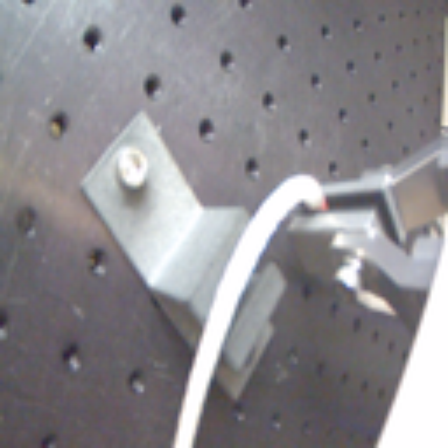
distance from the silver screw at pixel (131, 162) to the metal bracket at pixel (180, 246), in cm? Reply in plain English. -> 2.8 cm
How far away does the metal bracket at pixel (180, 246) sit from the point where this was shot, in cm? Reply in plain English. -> The camera is 12.4 cm from the metal bracket at pixel (180, 246).
